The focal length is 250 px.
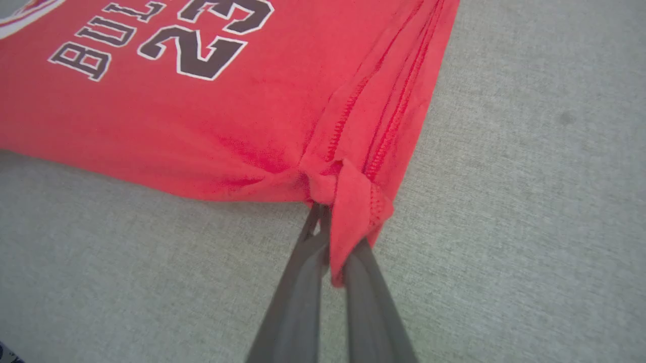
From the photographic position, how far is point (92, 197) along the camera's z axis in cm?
15.6

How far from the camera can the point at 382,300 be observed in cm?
6.2

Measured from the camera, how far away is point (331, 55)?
0.559 ft

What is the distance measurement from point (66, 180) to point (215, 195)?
11.6 centimetres

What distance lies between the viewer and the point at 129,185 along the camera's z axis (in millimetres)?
155

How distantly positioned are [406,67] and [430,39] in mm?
32

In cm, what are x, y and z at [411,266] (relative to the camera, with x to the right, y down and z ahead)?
(4.5, 4.4, 12.7)

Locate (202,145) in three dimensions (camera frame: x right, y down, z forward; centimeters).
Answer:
(-7.1, -2.1, 14.7)

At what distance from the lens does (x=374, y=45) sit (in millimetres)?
170

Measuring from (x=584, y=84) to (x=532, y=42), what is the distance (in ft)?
0.153

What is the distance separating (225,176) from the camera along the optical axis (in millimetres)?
138

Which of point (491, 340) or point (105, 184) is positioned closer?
point (491, 340)

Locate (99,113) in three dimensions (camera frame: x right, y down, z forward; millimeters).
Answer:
(-152, -45, 164)

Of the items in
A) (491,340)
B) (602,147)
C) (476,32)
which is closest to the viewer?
(491,340)

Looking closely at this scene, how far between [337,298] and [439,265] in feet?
0.178

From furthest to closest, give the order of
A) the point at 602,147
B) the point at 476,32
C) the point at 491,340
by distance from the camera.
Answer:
the point at 476,32 → the point at 602,147 → the point at 491,340

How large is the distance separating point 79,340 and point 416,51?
272 mm

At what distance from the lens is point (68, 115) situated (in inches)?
6.53

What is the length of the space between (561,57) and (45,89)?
14.92 inches

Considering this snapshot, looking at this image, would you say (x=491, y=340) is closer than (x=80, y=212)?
Yes

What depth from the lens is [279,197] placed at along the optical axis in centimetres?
13.2

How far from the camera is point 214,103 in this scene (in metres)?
0.159
